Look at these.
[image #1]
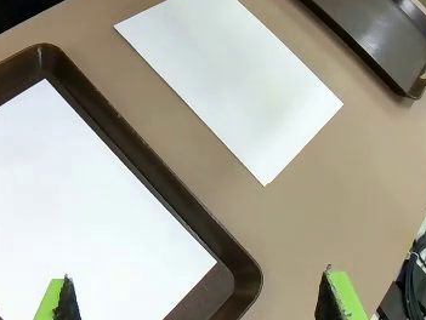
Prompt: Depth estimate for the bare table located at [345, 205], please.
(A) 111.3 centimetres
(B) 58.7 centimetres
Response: B

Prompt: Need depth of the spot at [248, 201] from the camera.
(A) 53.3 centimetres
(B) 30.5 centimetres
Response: A

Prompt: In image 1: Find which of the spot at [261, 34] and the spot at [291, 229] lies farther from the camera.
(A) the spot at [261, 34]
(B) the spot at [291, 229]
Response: A

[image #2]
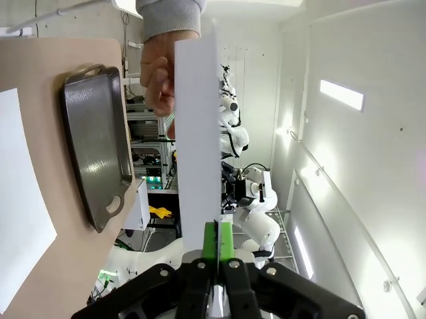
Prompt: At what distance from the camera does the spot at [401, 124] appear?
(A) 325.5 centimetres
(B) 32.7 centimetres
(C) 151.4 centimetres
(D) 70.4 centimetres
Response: C

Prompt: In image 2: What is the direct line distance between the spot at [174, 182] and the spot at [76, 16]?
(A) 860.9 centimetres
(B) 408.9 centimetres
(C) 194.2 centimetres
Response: C

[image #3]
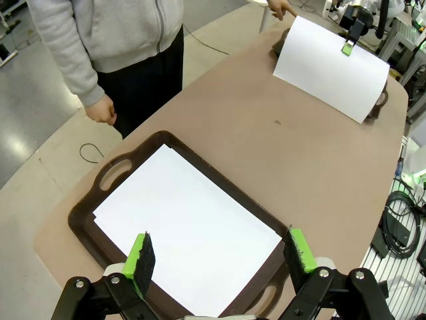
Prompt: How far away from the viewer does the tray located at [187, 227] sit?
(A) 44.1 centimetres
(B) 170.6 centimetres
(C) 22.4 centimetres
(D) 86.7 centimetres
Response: A

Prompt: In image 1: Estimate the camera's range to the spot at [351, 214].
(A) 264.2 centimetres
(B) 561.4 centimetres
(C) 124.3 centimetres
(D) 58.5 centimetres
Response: D

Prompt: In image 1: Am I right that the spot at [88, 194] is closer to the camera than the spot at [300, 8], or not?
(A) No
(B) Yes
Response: B

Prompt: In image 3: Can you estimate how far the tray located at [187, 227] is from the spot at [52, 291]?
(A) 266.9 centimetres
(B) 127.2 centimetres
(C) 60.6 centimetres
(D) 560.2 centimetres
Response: B

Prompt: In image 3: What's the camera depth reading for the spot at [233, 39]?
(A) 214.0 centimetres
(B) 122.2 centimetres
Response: A

